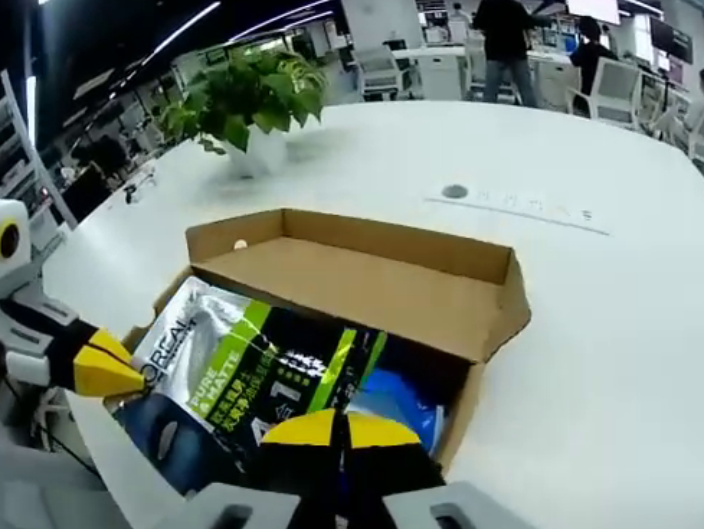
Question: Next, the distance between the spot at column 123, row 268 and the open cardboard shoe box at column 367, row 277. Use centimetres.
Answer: ~58.4 cm

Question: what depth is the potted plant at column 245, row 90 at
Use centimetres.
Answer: ~51.2 cm

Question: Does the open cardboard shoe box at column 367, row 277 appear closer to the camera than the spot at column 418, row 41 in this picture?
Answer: Yes

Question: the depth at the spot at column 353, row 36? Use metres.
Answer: ~4.390 m

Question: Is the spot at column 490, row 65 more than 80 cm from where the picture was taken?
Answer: Yes

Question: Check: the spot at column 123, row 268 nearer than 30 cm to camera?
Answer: No

